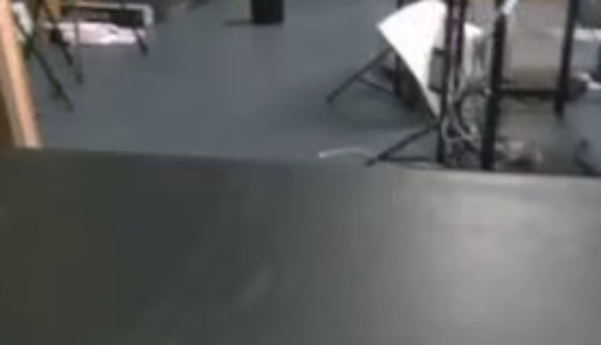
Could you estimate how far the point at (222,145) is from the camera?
2.96 metres.
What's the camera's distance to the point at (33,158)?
0.62 metres.
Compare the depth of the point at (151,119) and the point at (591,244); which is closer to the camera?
The point at (591,244).
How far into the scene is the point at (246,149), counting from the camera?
2.93 metres.
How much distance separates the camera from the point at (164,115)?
3.33 metres.
